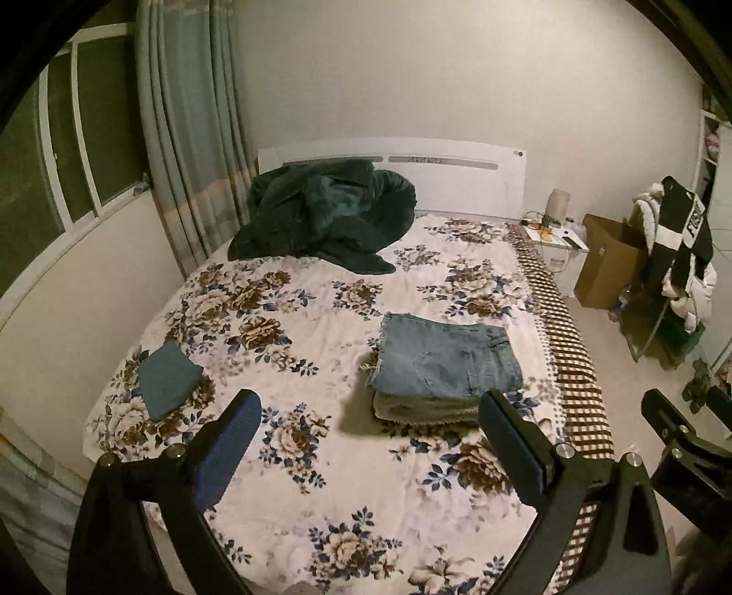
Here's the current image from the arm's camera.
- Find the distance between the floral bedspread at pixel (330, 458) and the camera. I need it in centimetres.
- Approx. 65.6 cm.
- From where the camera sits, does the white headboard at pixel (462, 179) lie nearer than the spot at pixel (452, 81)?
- No.
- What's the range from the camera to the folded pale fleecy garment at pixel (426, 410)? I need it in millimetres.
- Approx. 544 mm.
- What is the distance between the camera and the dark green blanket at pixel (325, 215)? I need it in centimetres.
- Approx. 126.7 cm.
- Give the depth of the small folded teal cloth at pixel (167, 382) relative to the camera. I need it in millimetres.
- Approx. 798 mm.
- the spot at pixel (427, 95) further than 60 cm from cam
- Yes.
